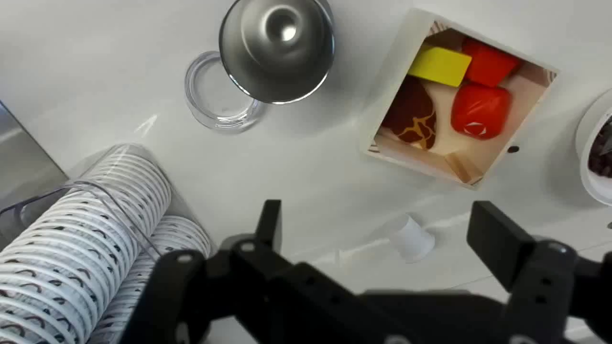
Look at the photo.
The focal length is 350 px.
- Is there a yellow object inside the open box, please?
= Yes, there is a yellow object inside the box.
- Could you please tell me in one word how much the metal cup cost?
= Unknown
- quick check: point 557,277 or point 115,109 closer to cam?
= point 557,277
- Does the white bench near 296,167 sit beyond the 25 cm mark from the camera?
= Yes
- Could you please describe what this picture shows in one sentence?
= A black gripper is above a white surface with a metal cup, a clear ring-shaped item, an open box of colorful objects, a small white item, part of a white container and stacks of white patterned cups.
